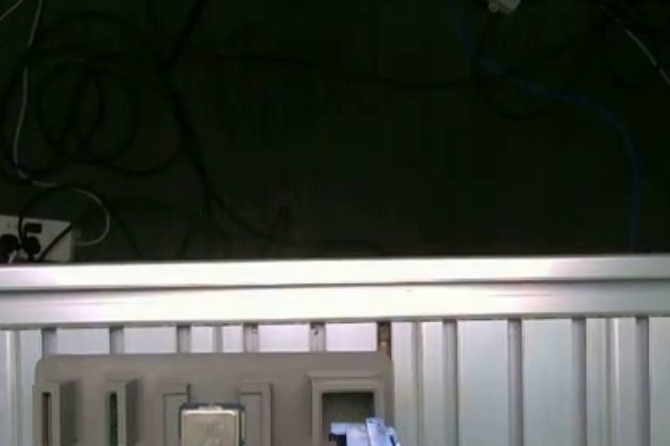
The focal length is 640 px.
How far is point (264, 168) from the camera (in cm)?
121.3
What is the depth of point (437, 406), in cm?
38.6
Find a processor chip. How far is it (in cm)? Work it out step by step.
Location: (210, 429)
Endpoints: (181, 436), (240, 436)
Size in pixels = 240 - 181 = 59 px
Real size ≈ 3.4 cm
Distance = focal length · real size / size in pixels = 640 · 3.4 / 59 = 36.9 cm
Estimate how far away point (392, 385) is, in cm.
38.0
